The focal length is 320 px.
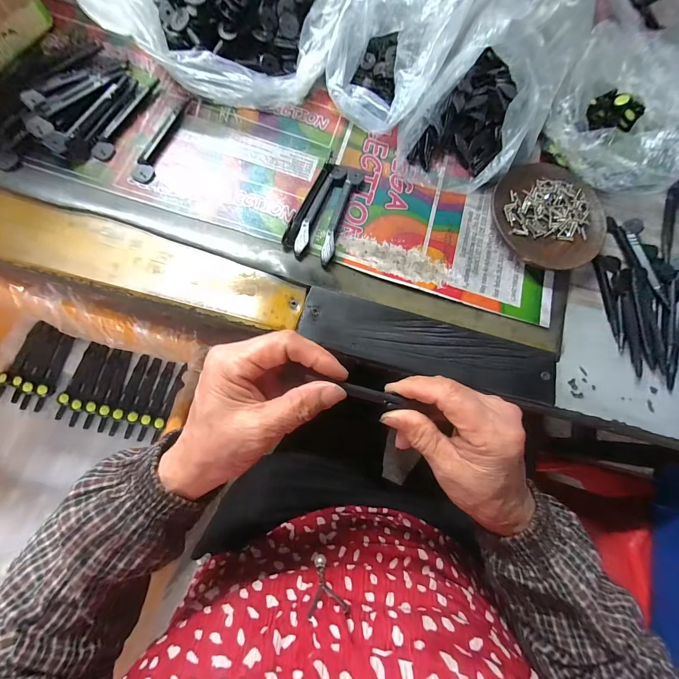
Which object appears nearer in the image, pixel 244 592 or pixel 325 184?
pixel 244 592

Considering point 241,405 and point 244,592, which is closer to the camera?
point 241,405

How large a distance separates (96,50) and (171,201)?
17.9 centimetres

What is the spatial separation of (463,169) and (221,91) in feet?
0.81

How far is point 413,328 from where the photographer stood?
276 mm

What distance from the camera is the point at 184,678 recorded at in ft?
0.61

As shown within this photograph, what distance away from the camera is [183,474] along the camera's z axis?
0.19 m

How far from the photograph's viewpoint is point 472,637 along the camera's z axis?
208mm

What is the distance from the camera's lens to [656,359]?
1.009ft

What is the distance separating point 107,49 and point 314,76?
205 millimetres

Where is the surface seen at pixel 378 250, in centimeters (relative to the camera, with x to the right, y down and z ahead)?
(3.6, -8.3, 30.1)

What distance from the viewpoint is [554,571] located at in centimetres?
21.1

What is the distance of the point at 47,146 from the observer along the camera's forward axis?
0.898ft

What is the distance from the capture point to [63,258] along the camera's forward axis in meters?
0.26

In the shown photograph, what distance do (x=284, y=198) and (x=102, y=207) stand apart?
0.16 metres

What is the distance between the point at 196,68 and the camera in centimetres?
27.9

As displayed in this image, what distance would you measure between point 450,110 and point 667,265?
0.28 meters

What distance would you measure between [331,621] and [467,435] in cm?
15.1

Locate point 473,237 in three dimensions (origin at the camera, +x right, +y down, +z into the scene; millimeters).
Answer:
(132, -101, 318)

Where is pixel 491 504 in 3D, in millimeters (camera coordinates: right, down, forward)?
(96, 104, 202)

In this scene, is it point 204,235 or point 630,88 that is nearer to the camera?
point 204,235

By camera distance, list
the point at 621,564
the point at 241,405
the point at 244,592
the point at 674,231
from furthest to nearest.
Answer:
the point at 621,564 → the point at 674,231 → the point at 244,592 → the point at 241,405

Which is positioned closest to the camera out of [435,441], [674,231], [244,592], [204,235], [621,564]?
[435,441]
